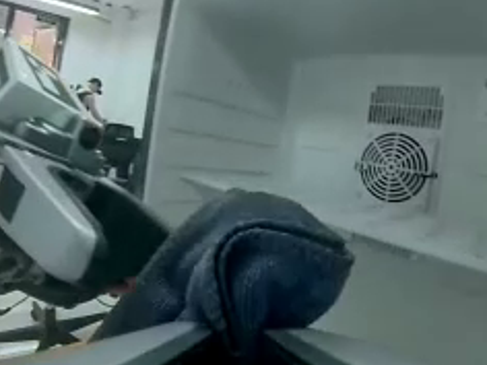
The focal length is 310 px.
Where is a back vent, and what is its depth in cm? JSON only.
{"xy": [393, 106], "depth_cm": 35.2}
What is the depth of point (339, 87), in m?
0.403
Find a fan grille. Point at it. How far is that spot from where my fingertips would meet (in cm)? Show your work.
Where the fingertips would meet: at (218, 318), depth: about 10.7 cm
Fan grille: at (393, 163), depth: about 33.7 cm
Ahead = object depth - fingertip depth = 33.7 - 10.7 = 23.0 cm
Right of the fingertips: about 18.5 cm
Down from the fingertips: about -6.2 cm
Straight-line distance = sqrt(ahead^2 + right^2 + down^2) = sqrt(23.0^2 + 18.5^2 + (-6.2)^2) = 30.2 cm
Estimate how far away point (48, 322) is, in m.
1.133
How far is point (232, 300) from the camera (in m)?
0.098
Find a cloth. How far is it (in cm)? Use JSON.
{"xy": [250, 262], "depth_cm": 10.1}
